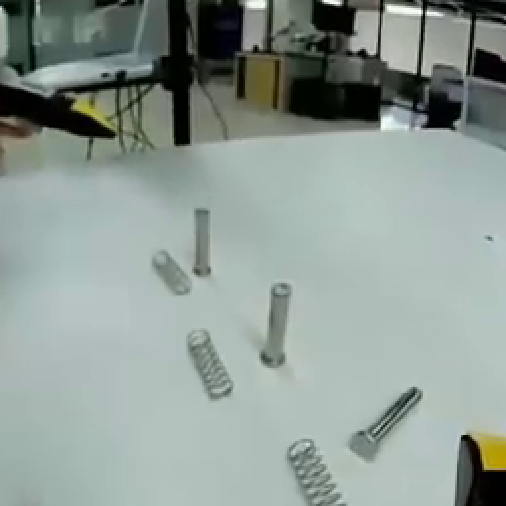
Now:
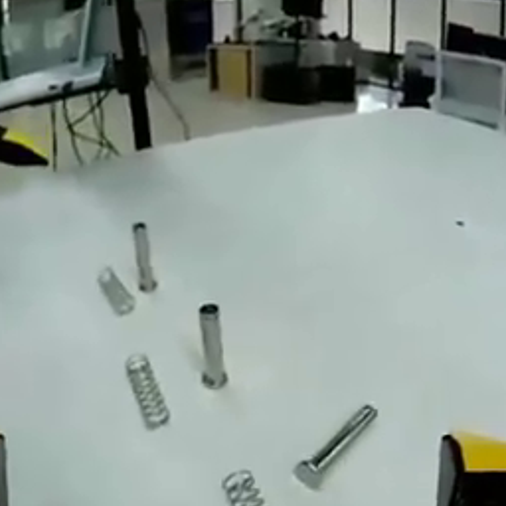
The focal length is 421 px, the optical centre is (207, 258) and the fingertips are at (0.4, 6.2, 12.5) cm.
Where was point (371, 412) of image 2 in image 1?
[416, 394]
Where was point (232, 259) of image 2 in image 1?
[278, 252]
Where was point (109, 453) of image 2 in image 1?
[171, 422]
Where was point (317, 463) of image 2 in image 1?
[373, 433]
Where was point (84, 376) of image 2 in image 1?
[142, 350]
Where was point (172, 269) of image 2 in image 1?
[224, 257]
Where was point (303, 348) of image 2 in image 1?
[352, 336]
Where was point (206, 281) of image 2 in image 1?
[257, 268]
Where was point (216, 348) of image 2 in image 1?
[280, 327]
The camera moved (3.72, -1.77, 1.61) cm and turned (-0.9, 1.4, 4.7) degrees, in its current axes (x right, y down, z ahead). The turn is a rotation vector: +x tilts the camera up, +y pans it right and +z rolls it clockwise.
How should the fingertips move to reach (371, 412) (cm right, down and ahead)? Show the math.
In image 1: (416, 394)
Lens distortion: significant, but it mostly cancels in the depth
With the camera's turn undone = (416, 394) rotated by (0.9, -1.4, -4.7) degrees = (412, 368)
Shift in y = 368 - 412 = -44 px
Pixels from centre = 368 - 258 = 110 px
Depth = (focal length * move down - pixels from centre * move ahead) / shift = (421 * (-1.77) - 110 * 1.61) / (-44) = (-745.17 - 177.1) / (-44) = -922.27 / (-44) = 21.0 cm
Right of the camera ≈ 9.1 cm
Down from the camera ≈ 8.6 cm
From the fingertips = (right, down, depth) - fingertips = (9.1, 8.6, 21.0) - (0.4, 6.2, 12.5) = (8.7, 2.4, 8.5) cm
If I closed now, would that point be between the fingertips? no
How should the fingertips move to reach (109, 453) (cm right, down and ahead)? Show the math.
In image 1: (171, 422)
Lens distortion: too large to triangulate
Depth by eye ≈ 21.3 cm
Right of the camera ≈ -5.5 cm
Down from the camera ≈ 10.9 cm
From the fingertips = (right, down, depth) - fingertips = (-5.5, 10.9, 21.3) - (0.4, 6.2, 12.5) = (-5.9, 4.7, 8.8) cm
If I closed now, would that point be between the fingertips? no
